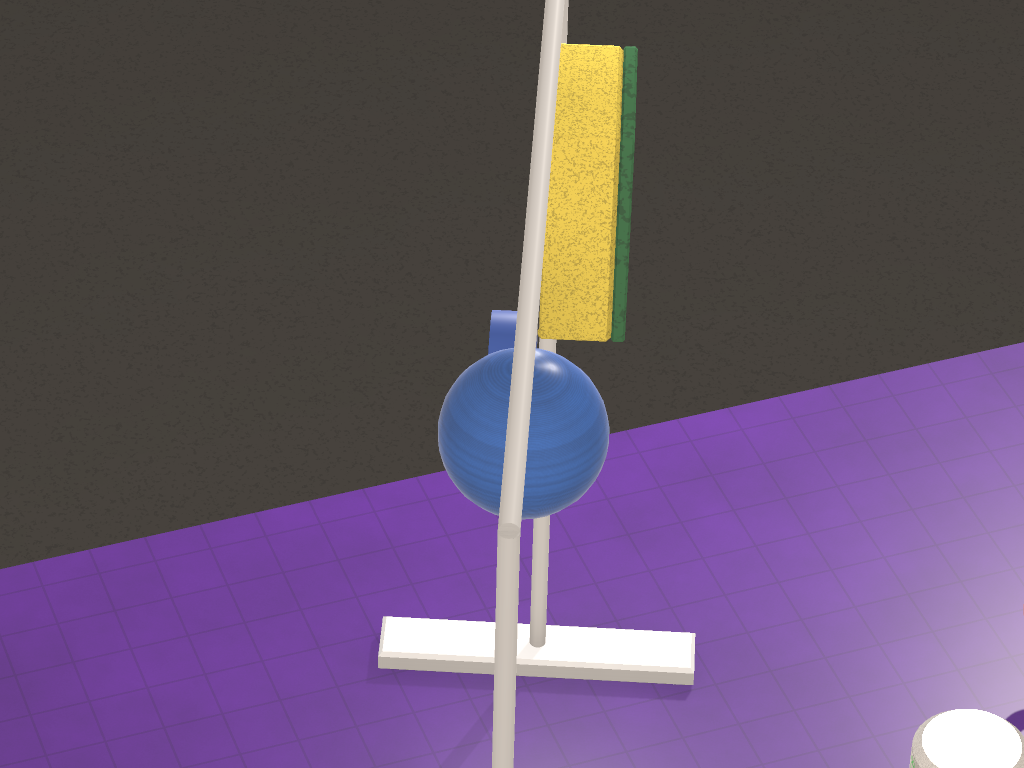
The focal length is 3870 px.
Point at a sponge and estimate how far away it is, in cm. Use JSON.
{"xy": [590, 195], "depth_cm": 161.6}
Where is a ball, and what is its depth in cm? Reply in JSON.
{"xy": [552, 435], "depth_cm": 147.0}
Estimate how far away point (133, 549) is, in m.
2.03
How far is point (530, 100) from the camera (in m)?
3.64
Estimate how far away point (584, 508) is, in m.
2.06
